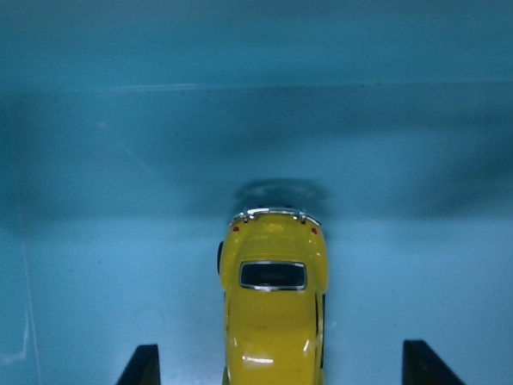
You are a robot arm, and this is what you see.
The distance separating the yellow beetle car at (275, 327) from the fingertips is 11 millimeters.
